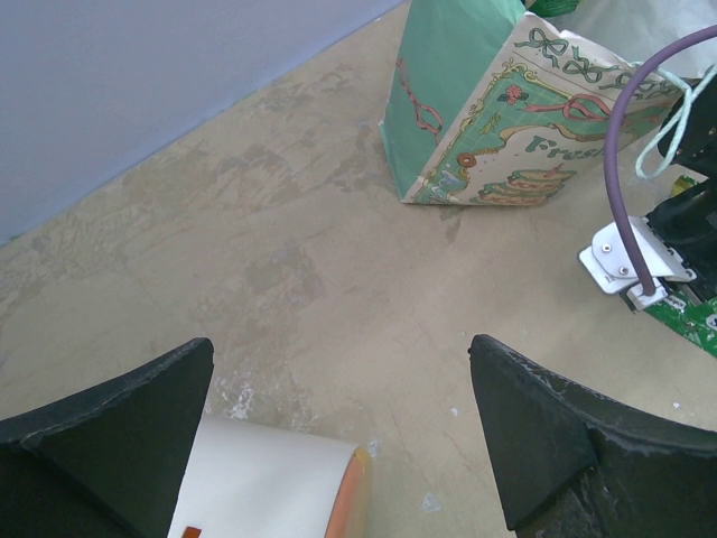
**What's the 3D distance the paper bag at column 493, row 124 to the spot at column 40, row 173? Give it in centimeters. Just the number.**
50.9

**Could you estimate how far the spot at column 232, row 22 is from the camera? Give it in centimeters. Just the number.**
52.3

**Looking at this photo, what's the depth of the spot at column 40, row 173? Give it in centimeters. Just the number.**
50.7

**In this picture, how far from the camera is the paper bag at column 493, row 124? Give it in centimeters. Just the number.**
36.1

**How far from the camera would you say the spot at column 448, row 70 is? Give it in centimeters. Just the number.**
35.0

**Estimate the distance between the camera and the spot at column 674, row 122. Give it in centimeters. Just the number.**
28.0

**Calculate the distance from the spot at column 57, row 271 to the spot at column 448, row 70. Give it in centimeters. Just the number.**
48.4

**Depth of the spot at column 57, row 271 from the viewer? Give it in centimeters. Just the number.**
50.7

